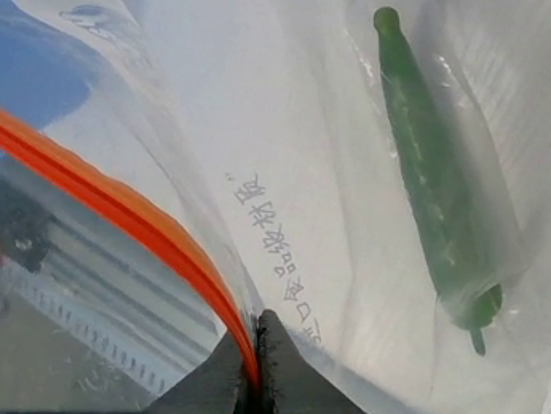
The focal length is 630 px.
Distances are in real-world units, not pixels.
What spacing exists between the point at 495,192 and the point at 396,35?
0.093 metres

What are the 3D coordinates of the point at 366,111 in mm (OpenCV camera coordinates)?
(48, -51, 337)

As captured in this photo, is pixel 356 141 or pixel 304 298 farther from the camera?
pixel 304 298

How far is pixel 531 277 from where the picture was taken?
1.100ft

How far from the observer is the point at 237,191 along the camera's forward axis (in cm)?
38.6

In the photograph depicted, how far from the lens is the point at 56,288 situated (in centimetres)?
56.4

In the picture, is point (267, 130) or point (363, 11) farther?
point (267, 130)

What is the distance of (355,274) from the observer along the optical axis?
38.5 cm

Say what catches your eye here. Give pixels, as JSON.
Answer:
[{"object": "orange zipper", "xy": [63, 167]}]

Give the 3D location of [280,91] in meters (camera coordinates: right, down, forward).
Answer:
(0.003, -0.065, 0.359)

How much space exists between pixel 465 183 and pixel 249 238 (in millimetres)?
136

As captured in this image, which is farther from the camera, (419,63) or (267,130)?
(267,130)

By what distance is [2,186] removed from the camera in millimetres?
531

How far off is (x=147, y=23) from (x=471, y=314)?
0.805 ft

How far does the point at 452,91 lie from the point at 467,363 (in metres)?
0.164

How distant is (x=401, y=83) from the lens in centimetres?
32.0

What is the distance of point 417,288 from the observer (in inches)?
14.48

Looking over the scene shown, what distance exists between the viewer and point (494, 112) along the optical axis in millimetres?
312
